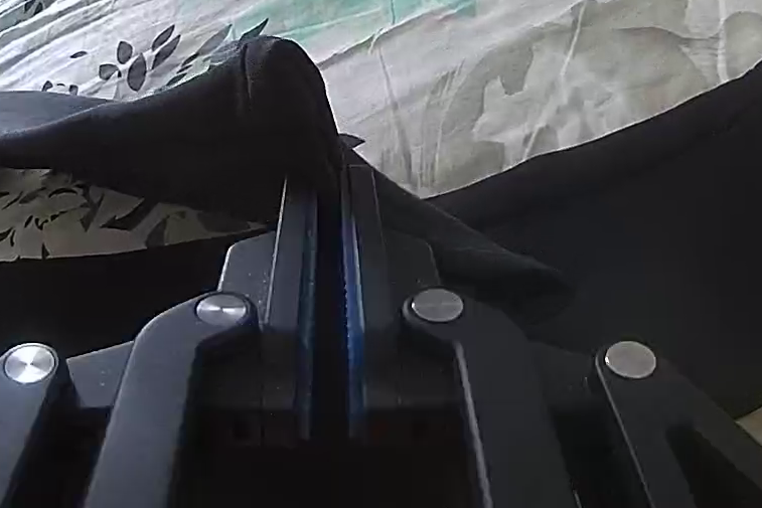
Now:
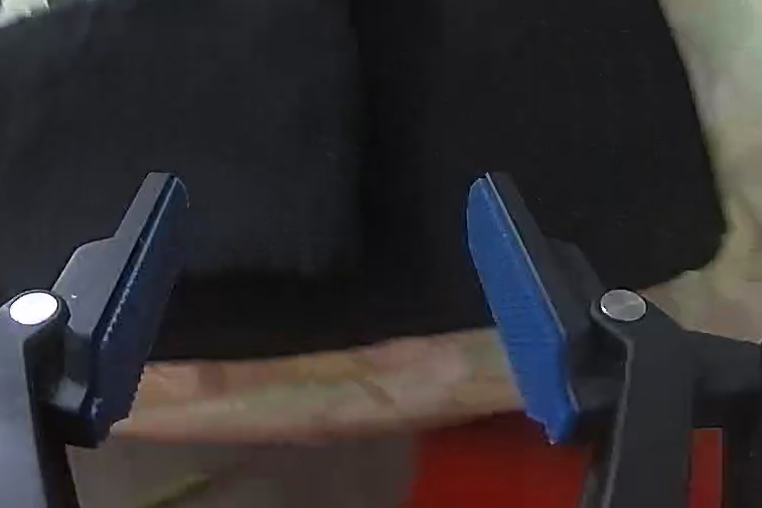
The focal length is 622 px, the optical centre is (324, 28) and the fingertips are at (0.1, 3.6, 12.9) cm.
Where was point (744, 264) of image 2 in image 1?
out of view
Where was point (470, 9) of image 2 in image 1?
[681, 172]
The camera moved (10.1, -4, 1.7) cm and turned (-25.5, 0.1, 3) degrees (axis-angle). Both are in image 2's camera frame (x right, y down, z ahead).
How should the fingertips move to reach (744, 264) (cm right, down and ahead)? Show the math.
In image 1: out of view, so can't triangulate
Depth ≈ 14.2 cm
Right of the camera ≈ 12.3 cm
Down from the camera ≈ 6.9 cm
From the fingertips = (right, down, depth) − fingertips = (12.3, 6.9, 14.2) − (0.1, 3.6, 12.9) = (12.2, 3.3, 1.3) cm
Would the fingertips close on that exact spot? no
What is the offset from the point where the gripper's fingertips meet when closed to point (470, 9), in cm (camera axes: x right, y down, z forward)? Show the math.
In image 1: (681, 172)
Lens distortion: too large to triangulate
Depth ≈ 19.4 cm
Right of the camera = (x − centre x) × depth / focal length = (470 − 324) × 19.4 / 622 = 4.6 cm
Down from the camera = (y − centre y) × depth / focal length = (9 − 28) × 19.4 / 622 = -0.6 cm
From the fingertips = (right, down, depth) − fingertips = (4.6, -0.6, 19.4) − (0.1, 3.6, 12.9) = (4.5, -4.2, 6.5) cm
Would the fingertips close on that exact spot? no
